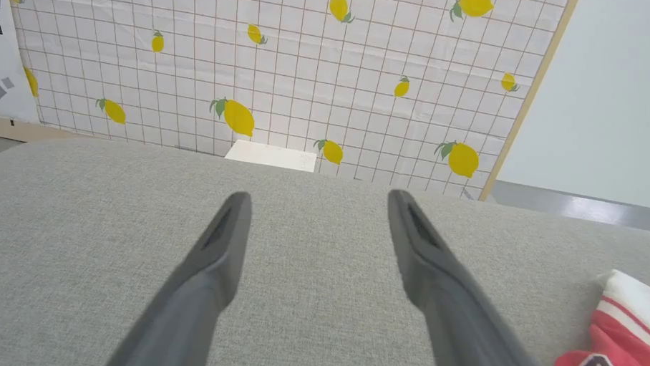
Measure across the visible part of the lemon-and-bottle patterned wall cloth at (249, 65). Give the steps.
True size ≈ 124.9 cm
Endpoints: (27, 65), (539, 65)
Size in pixels = 539 - 27 = 512 px
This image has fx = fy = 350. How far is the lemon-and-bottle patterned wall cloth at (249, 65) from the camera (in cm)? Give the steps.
Distance from the camera = focal length × true size / size in pixels = 350 × 124.9 / 512 = 85.4 cm
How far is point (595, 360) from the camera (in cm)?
20.6
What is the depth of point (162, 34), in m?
0.812
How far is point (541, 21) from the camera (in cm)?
72.4
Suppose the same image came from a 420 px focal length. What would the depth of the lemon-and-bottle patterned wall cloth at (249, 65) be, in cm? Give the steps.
Distance from the camera = focal length × true size / size in pixels = 420 × 124.9 / 512 = 102.5 cm
